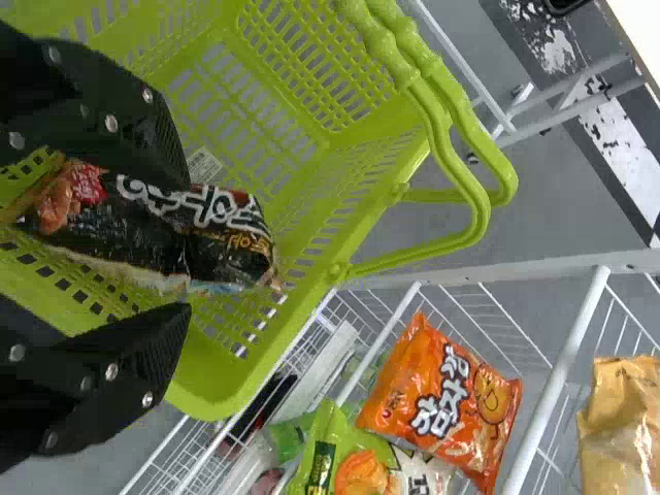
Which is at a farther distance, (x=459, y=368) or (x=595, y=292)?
(x=459, y=368)

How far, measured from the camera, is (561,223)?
1.893 metres

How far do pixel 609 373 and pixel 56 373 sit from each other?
13.99 inches

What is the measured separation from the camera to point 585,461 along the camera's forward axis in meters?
0.293

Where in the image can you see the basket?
[227, 382]

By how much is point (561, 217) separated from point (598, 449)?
1.849m

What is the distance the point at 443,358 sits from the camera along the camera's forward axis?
1.913ft

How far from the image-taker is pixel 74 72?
0.104 meters

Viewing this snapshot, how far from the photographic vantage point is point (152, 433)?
3.176 feet

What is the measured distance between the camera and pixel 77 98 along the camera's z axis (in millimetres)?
110

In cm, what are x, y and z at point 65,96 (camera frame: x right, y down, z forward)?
(-7.3, -4.0, 10.9)

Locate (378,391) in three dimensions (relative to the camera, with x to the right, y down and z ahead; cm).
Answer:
(6.1, 20.2, 55.9)

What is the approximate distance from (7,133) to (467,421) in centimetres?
60.3

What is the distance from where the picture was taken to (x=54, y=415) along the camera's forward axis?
3.81 inches

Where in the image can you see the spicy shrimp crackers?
(210, 243)

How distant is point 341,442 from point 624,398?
1.031 ft

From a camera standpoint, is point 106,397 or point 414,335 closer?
point 106,397

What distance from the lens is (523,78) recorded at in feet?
6.088

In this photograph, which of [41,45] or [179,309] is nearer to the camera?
[41,45]
